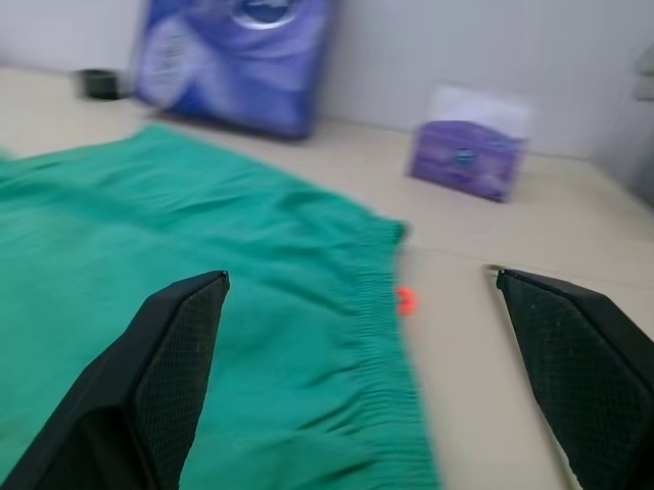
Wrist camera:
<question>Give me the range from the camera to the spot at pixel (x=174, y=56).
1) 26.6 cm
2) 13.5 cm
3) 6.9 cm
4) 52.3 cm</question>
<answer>4</answer>
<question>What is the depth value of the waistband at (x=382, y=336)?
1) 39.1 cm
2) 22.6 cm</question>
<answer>2</answer>
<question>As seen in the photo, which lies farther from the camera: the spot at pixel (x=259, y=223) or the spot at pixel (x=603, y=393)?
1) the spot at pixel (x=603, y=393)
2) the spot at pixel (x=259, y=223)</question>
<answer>2</answer>
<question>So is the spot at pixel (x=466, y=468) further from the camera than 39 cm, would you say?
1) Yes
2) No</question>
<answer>2</answer>
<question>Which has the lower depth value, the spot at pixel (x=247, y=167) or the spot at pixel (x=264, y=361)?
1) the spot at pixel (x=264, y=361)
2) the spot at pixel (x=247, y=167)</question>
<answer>1</answer>
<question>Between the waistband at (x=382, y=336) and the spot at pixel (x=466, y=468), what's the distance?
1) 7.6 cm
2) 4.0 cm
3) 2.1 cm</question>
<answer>1</answer>
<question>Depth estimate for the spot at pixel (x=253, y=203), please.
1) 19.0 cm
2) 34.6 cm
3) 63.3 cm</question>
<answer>2</answer>
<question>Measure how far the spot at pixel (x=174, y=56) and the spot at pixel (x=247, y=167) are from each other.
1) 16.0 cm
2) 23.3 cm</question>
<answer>2</answer>
